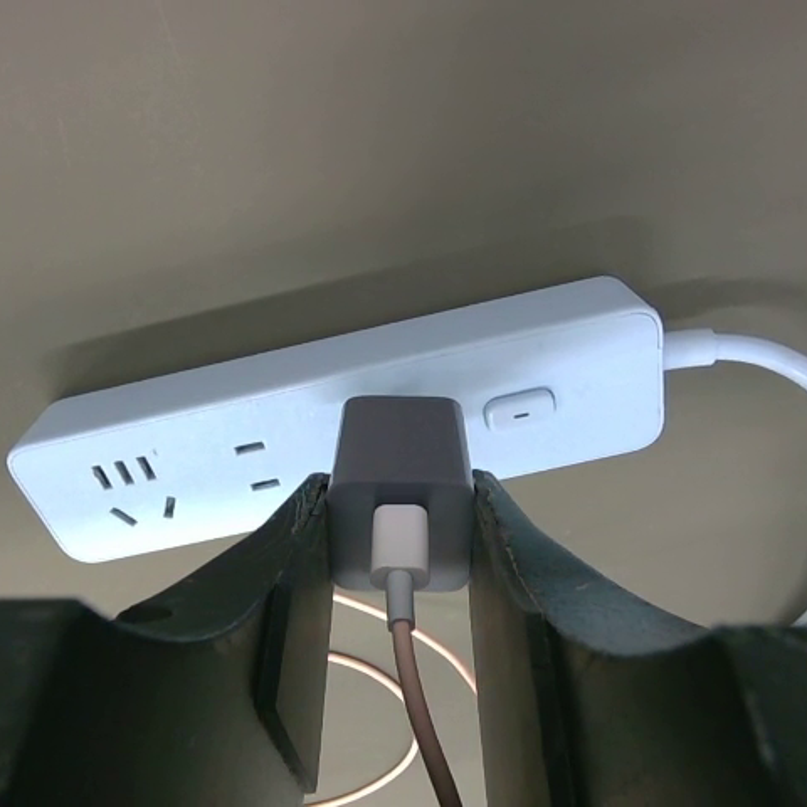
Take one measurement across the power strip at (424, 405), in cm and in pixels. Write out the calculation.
Physical size ≈ 17.3 cm
Opposite edges: (25, 495), (662, 353)
Size in the image = sqrt((662 - 25)^2 + (495 - 353)^2) = 653 px
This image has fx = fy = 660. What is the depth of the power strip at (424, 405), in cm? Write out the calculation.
Distance = focal length * physical size / size in the image = 660 * 17.3 / 653 = 17.5 cm
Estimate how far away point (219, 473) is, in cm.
17.8
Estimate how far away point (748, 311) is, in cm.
18.8
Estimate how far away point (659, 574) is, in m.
0.24
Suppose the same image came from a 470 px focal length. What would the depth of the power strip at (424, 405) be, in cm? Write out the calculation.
Distance = focal length * physical size / size in the image = 470 * 17.3 / 653 = 12.5 cm
